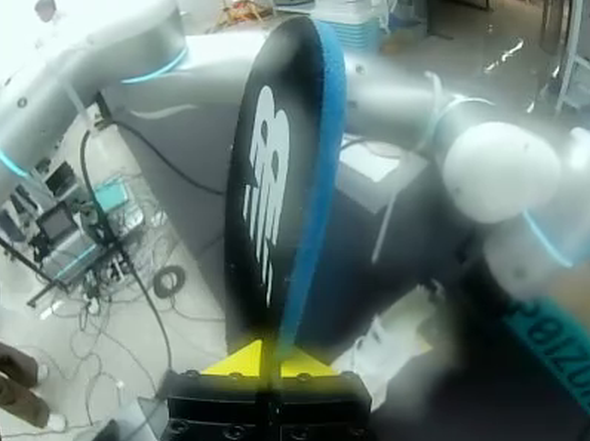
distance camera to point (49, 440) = 105 centimetres
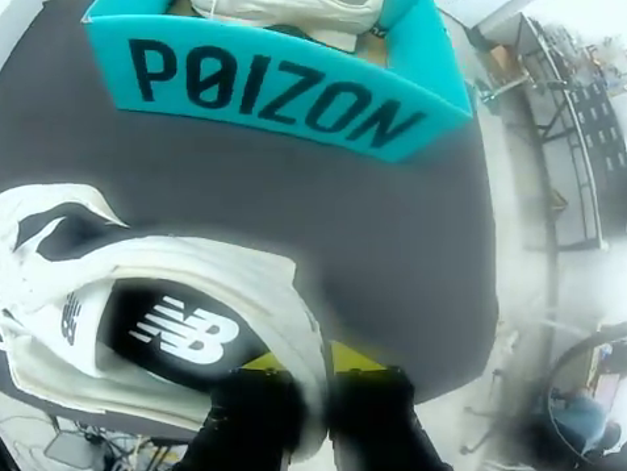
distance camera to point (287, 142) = 34 centimetres
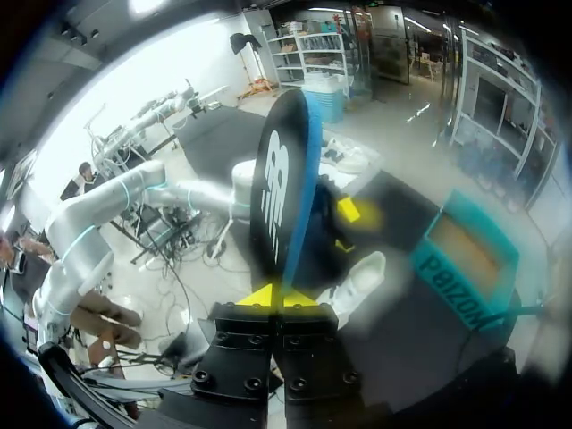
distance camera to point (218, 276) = 149 centimetres
